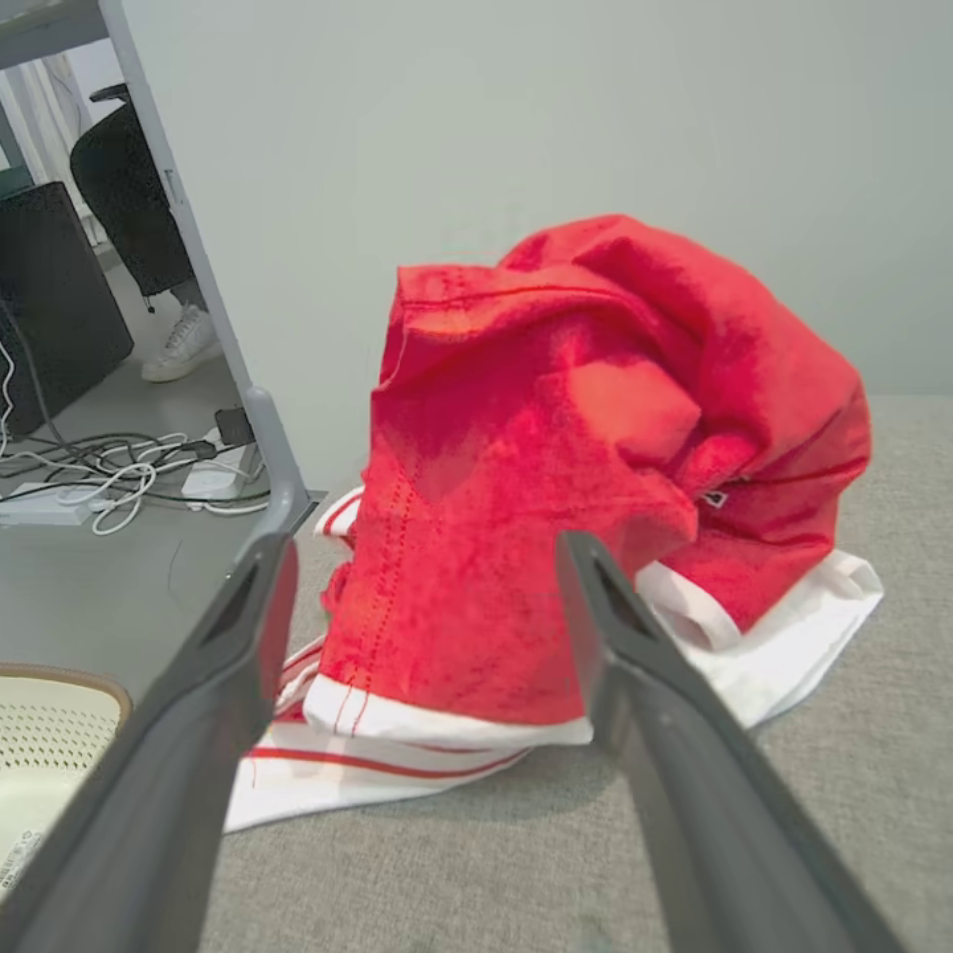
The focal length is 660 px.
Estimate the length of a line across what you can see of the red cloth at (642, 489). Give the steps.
True size: about 14.8 cm
Endpoints: (371, 427), (833, 534)
Size in pixels = sqrt((833 - 371)^2 + (534 - 427)^2) = 474 px
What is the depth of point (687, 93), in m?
0.505
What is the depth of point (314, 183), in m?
0.643
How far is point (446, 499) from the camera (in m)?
0.183
